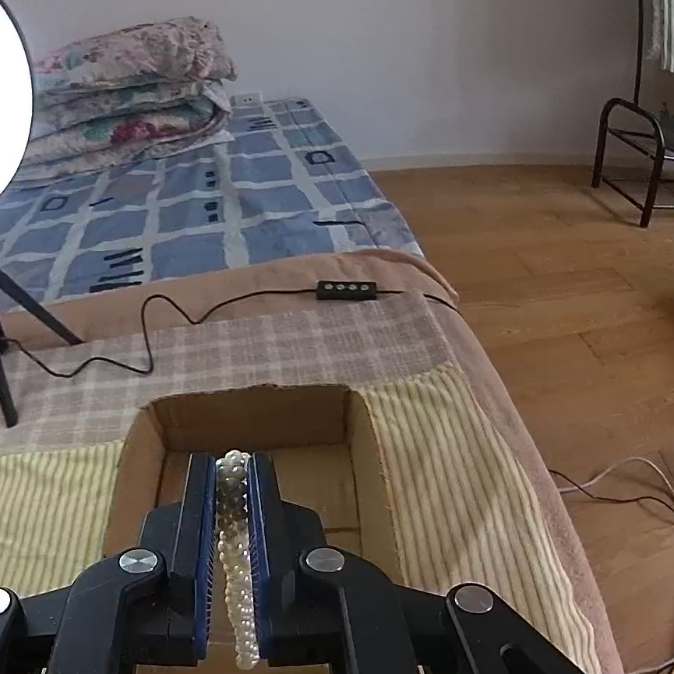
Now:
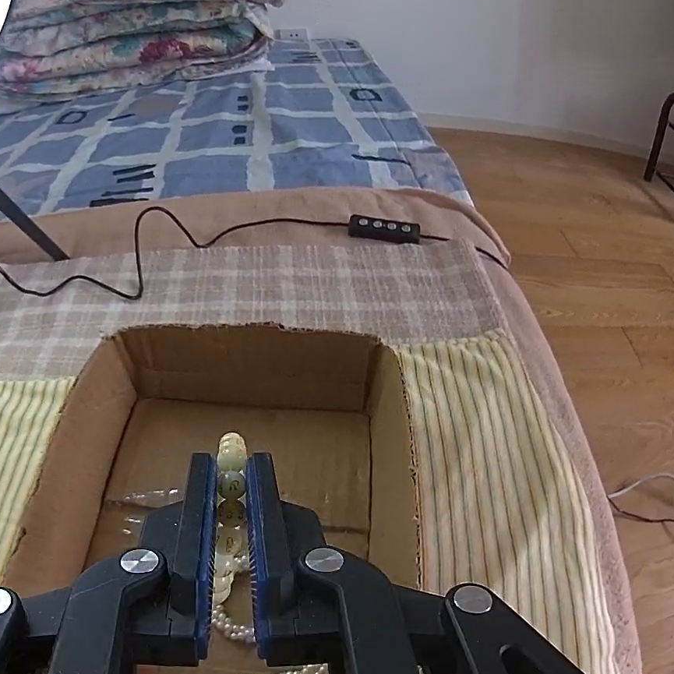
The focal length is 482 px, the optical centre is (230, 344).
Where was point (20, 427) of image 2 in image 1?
[71, 487]
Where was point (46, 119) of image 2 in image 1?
[30, 206]
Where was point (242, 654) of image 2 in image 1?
hidden
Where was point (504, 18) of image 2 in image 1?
[442, 56]
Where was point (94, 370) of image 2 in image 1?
[136, 436]
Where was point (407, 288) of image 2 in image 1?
[369, 339]
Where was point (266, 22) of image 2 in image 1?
[223, 96]
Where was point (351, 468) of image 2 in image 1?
[340, 485]
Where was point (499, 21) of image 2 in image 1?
[437, 60]
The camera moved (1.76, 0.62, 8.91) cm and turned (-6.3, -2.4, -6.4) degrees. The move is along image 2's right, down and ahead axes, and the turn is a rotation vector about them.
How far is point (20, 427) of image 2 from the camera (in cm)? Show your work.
In image 1: (71, 487)
Lens distortion: too large to triangulate
Estimated depth ≈ 31.7 cm
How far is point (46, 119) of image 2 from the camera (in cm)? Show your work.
In image 1: (30, 206)
Lens distortion: too large to triangulate
Estimated depth ≈ 89.1 cm
